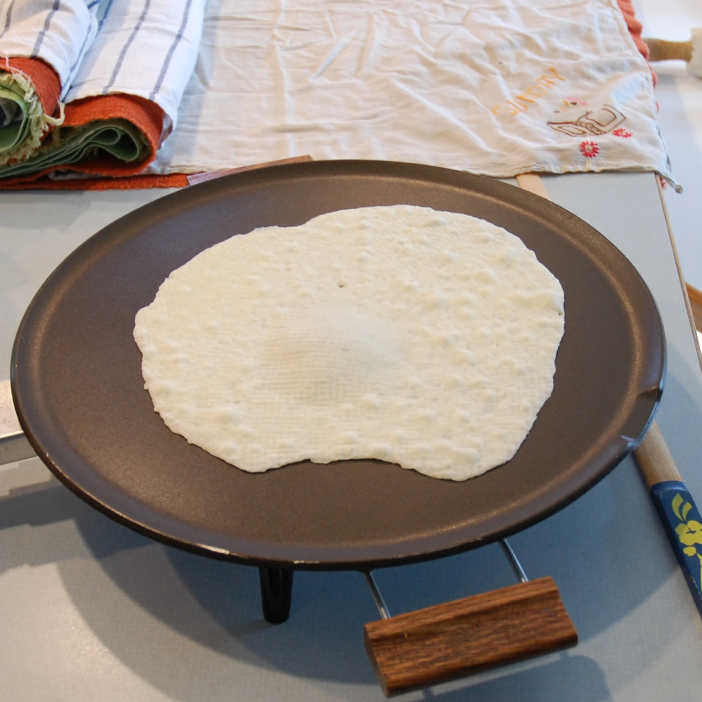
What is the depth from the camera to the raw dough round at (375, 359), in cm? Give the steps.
Opposite edges: (132, 332), (559, 349)
True size across the line of sight: about 38.0 cm
Size in the image = sqrt((559 - 132)^2 + (349 - 332)^2) = 427 px
Focal length: about 880 px
Depth = focal length * true size / size in the image = 880 * 38.0 / 427 = 78.3 cm
